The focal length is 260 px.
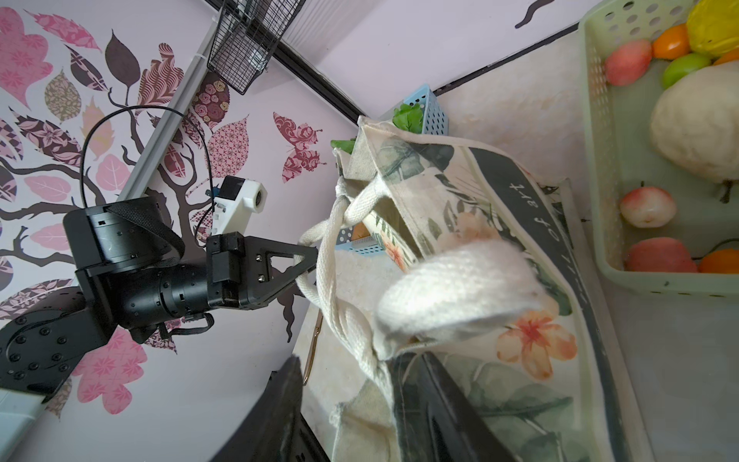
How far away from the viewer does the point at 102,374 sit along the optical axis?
1.673 ft

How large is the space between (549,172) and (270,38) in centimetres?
67.3

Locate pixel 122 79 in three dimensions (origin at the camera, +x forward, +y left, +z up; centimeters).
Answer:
(51.9, 47.4, 26.4)

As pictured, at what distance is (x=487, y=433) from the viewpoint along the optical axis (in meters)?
0.059

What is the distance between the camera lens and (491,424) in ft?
0.391

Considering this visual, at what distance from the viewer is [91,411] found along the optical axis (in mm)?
503

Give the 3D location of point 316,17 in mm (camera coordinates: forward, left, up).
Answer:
(581, 94, 426)

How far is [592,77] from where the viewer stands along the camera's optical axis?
0.272 m

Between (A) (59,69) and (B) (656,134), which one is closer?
(B) (656,134)

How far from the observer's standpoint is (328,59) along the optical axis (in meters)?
0.677

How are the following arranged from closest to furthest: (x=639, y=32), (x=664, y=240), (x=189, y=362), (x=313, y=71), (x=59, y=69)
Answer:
(x=664, y=240), (x=639, y=32), (x=59, y=69), (x=189, y=362), (x=313, y=71)

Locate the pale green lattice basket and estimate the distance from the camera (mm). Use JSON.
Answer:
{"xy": [599, 160], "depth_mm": 238}

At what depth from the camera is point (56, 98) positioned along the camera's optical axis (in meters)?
0.467

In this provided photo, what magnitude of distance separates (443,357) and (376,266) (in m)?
0.403

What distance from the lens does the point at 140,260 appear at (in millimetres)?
250

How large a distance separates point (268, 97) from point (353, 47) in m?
0.250

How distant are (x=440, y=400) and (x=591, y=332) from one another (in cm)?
15.7

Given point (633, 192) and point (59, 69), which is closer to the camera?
point (633, 192)
